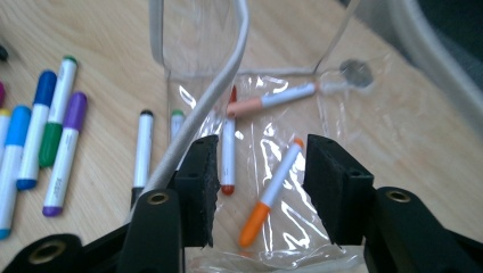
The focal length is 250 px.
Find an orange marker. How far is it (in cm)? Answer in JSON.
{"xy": [252, 228], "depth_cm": 25.2}
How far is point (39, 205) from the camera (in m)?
0.24
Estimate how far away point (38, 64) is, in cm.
29.8
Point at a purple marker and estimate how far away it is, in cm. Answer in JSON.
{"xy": [78, 102], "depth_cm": 27.1}
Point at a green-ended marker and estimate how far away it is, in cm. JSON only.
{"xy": [52, 131], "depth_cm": 25.8}
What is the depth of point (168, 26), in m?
0.34
